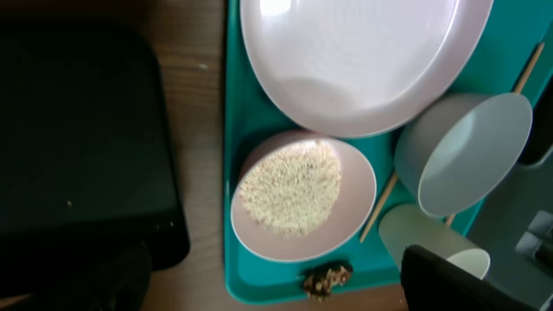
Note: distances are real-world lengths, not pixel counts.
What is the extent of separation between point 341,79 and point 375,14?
5.3cm

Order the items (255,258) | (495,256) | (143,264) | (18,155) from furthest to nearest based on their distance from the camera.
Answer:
(495,256) → (255,258) → (18,155) → (143,264)

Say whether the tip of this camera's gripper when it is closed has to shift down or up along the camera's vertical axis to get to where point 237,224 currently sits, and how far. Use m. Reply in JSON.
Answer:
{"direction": "down", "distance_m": 0.020}

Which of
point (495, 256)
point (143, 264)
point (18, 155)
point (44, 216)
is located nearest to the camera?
point (143, 264)

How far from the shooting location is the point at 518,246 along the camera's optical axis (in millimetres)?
322

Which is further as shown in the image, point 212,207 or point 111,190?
point 212,207

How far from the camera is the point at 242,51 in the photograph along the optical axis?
0.198m

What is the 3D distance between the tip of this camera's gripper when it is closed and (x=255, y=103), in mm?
149

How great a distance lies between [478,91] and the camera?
26.9cm

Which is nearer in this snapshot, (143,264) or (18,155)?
(143,264)

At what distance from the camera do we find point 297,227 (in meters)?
0.262

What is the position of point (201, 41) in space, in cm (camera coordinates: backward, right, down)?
(-19.5, -5.3, -8.0)

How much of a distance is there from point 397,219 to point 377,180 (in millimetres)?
52

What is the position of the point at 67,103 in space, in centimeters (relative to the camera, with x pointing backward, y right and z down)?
(-19.1, -14.4, -3.7)

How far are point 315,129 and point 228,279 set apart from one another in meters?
0.181

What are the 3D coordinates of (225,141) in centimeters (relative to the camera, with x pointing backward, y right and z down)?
(-21.9, -4.0, -1.2)

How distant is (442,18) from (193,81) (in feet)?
0.660

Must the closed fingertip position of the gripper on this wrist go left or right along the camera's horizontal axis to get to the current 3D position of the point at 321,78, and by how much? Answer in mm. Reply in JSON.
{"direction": "right", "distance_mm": 36}

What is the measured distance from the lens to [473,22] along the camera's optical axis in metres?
0.215

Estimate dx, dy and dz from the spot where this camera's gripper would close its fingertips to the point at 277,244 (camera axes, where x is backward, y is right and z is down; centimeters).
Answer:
(-16.0, 0.1, 4.7)

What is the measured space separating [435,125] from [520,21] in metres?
0.133

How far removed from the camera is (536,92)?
0.900 ft

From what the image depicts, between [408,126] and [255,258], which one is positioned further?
[255,258]

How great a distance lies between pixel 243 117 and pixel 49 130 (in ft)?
0.450

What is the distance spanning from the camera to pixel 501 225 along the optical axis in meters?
0.337

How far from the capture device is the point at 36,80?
180mm

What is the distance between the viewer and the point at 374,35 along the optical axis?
217 millimetres
